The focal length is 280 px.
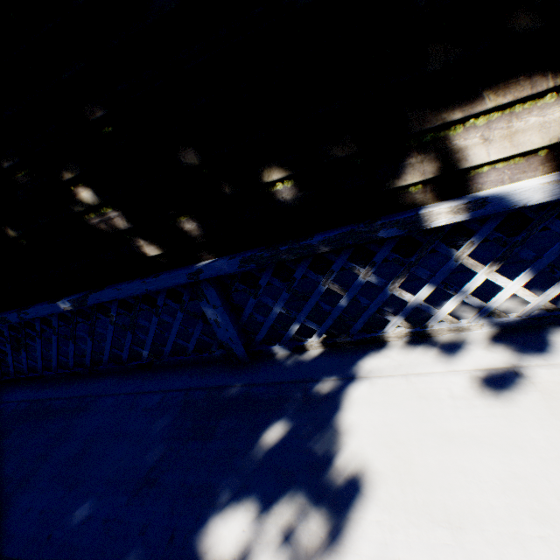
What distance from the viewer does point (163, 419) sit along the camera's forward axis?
2.37 metres

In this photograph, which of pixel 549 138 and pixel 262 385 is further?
pixel 262 385

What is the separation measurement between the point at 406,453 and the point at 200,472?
1.29 meters

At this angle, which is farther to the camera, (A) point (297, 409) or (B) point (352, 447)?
(A) point (297, 409)

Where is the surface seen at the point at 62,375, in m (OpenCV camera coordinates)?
(-2.81, 1.24, 3.62)

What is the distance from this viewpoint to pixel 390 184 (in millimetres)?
1653

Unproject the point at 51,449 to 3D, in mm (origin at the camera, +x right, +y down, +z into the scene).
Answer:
(-2045, 1513, 2502)

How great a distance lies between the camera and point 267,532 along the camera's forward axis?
56.1 inches

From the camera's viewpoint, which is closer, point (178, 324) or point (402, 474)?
point (402, 474)

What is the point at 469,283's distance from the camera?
193 cm

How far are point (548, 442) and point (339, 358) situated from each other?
1.25m

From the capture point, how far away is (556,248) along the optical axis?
171cm

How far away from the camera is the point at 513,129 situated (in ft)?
4.63

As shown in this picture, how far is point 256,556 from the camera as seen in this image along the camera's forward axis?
1.35 metres

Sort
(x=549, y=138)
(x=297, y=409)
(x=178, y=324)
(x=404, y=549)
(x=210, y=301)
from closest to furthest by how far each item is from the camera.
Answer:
(x=404, y=549) < (x=549, y=138) < (x=297, y=409) < (x=210, y=301) < (x=178, y=324)

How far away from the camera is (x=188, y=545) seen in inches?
58.6

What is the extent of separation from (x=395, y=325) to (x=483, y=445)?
926 mm

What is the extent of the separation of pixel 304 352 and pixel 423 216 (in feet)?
4.88

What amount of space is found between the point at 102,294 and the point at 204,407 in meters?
1.32

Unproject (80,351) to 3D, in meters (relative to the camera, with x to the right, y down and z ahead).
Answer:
(-2.97, 1.06, 4.16)

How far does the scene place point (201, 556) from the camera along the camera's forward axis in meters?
1.43

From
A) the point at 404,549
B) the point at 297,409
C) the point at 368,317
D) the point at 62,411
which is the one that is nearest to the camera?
the point at 404,549

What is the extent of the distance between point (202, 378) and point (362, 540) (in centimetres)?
180
